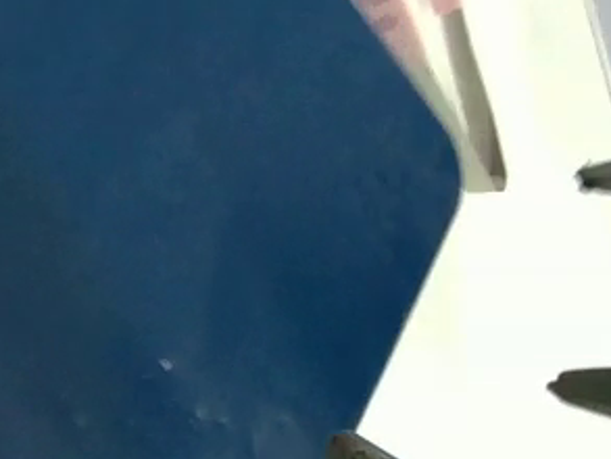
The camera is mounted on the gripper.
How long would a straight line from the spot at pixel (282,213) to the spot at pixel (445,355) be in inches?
7.7
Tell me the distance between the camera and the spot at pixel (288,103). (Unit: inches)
10.5
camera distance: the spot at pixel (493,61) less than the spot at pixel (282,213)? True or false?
false
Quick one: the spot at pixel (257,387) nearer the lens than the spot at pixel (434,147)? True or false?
true
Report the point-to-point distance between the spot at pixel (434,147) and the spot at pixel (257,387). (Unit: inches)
4.4
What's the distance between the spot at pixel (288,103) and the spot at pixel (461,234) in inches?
7.9
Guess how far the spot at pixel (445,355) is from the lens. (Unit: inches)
17.1
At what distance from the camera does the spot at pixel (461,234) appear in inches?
17.7
